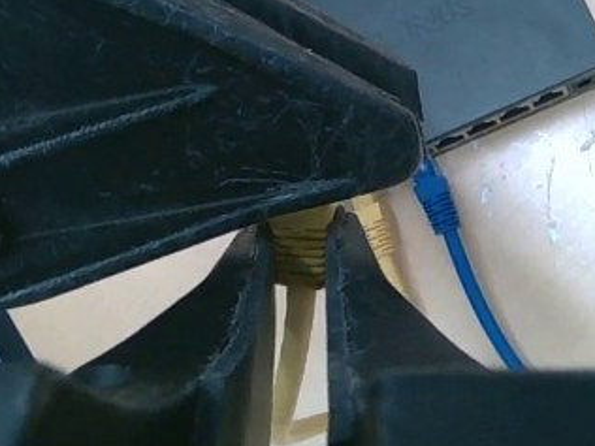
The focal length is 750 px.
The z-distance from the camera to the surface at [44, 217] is 4.9 in.
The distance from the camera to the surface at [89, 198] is 4.9 in.
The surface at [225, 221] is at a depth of 4.9 in.
